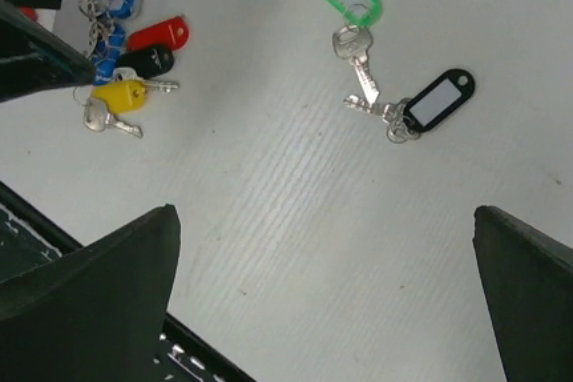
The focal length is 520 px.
Q: Which side of the black oblong tag at x=448, y=92, left or right from the camera's view, can a gripper come in from sideways with no risk of bumping the red-tagged key at x=170, y=32?
A: Right
Q: Suppose the image is rotated 180 degrees. Which of the red-tagged key at x=170, y=32 or the black oblong tag at x=448, y=92 would end up nearer the bottom edge?
A: The red-tagged key
Q: To grab the black-tagged key at x=153, y=61 from the side while staying clear of the black oblong tag at x=448, y=92, approach from its right or left side, camera's view?
A: Left
Q: A graduated filter darkens the photo progressively toward its top edge. Which of the red-tagged key at x=170, y=32 or the black oblong tag at x=448, y=92 gets darkened more?
A: The red-tagged key
Q: In a right-to-left scan of the image, is the black-tagged key at x=153, y=61 met after or before the midpoint?
A: After
